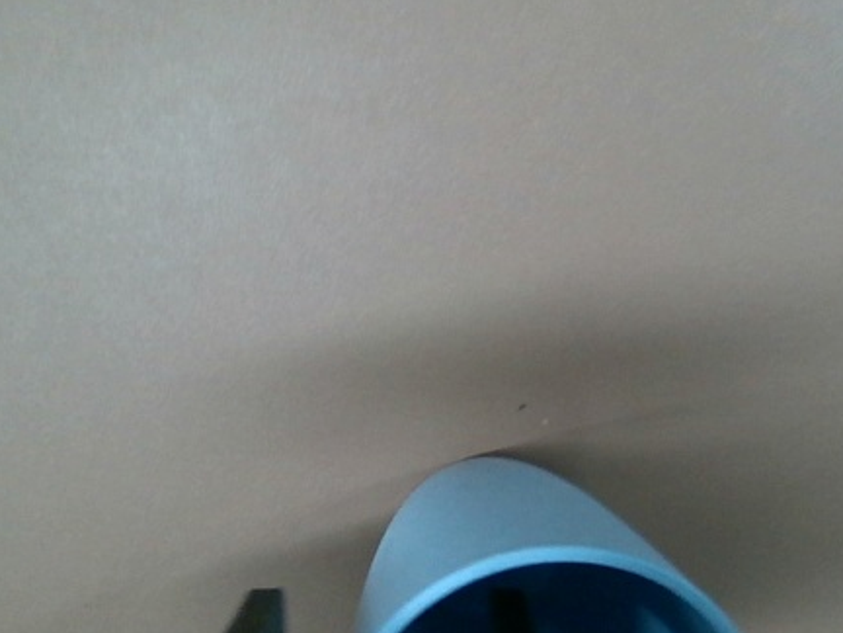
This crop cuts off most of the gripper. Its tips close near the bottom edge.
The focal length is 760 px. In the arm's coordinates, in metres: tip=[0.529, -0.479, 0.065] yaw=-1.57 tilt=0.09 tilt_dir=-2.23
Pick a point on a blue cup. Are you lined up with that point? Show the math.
Blue cup: at (492, 522)
Spot straight below the gripper: (382, 528)
Offset right in the image ~ 0.023 m
Offset up in the image ~ 0.027 m
Image right, in the arm's axes = (cos(yaw), sin(yaw)) = (cos(-1.57), sin(-1.57)) = (0.001, -1.000)
Image up, in the arm's axes = (-sin(yaw), cos(yaw)) = (1.000, 0.001)
Move = offset right * image right + offset up * image up = 0.023 * (0.001, -1.000) + 0.027 * (1.000, 0.001) = (0.027, -0.023) m
Target = tip + move = (0.529, -0.479) + (0.027, -0.023) = (0.556, -0.502) m
Length of the move = sqrt(0.027**2 + (-0.023)**2) = 0.035 m
Lined up (within 0.02 m)? 0.035 >= 0.02, so no
